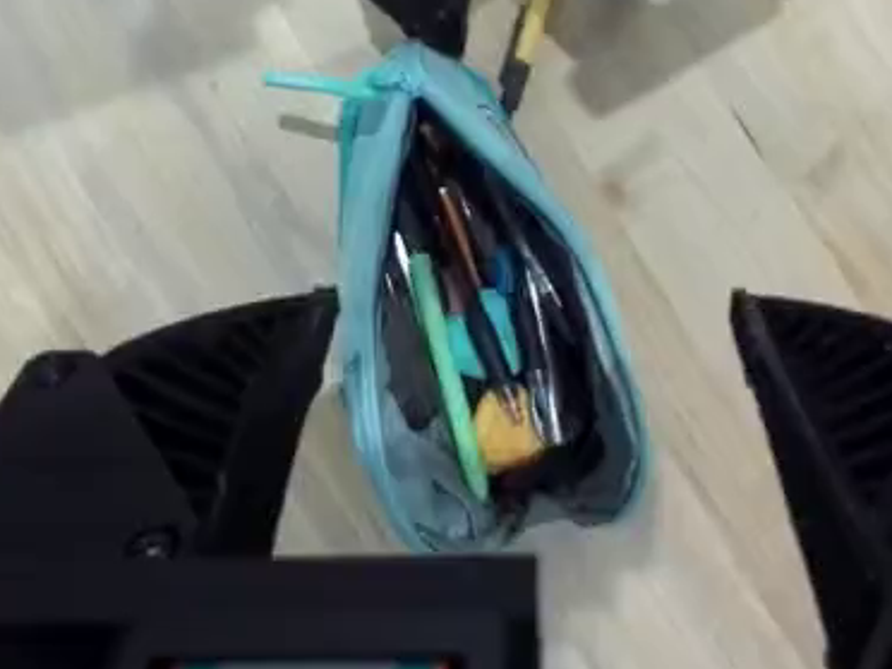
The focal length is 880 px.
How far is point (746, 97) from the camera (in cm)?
48.5
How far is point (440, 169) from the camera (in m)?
0.411
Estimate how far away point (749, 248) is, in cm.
47.0
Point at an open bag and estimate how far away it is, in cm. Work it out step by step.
Pixel: (478, 353)
Endpoints: (406, 41), (521, 529)
Size in pixels = √((521 - 406)² + (529 - 41)²) = 501 px
Real size ≈ 22.0 cm
Distance from the camera = focal length × real size / size in pixels = 880 × 22.0 / 501 = 38.6 cm
